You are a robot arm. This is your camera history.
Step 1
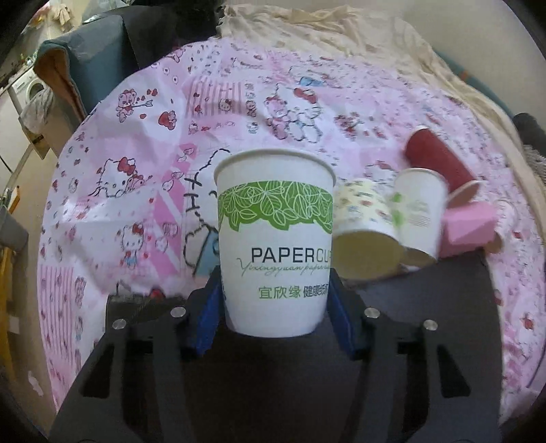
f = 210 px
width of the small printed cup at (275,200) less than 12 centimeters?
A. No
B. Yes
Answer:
B. Yes
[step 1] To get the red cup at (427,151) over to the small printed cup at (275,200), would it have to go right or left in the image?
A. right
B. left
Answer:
B. left
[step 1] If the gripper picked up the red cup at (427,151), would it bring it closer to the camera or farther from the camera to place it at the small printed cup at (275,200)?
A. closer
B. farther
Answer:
A. closer
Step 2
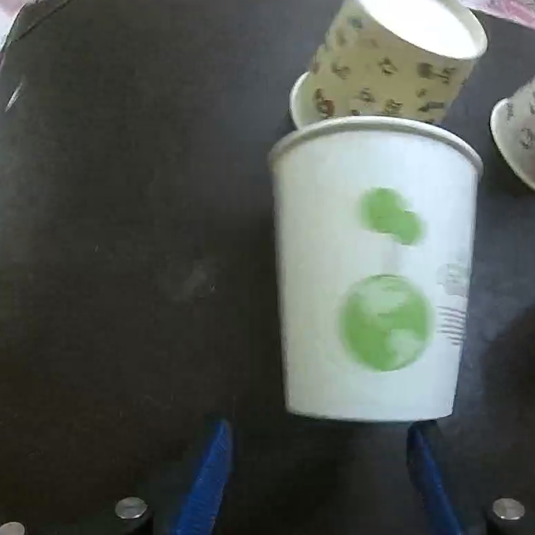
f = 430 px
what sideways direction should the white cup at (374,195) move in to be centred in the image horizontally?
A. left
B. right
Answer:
A. left
